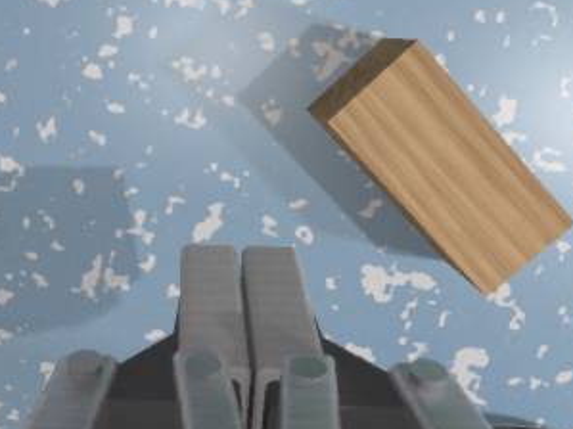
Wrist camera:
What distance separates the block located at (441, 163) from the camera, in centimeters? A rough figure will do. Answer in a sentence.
The block located at (441, 163) lies at roughly 15 centimeters from the camera.
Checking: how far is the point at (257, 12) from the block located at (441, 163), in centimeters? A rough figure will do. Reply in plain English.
Straight-line distance, the point at (257, 12) to the block located at (441, 163): 5 centimeters.
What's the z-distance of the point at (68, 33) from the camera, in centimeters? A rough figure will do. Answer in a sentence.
The camera sees the point at (68, 33) at a depth of 15 centimeters.
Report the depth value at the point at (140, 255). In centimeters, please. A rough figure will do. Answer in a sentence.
The point at (140, 255) has a depth from the camera of 17 centimeters.
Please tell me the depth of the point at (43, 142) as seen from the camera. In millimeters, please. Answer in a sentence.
The point at (43, 142) appears at a camera distance of 159 millimeters.
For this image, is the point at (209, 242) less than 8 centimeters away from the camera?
no
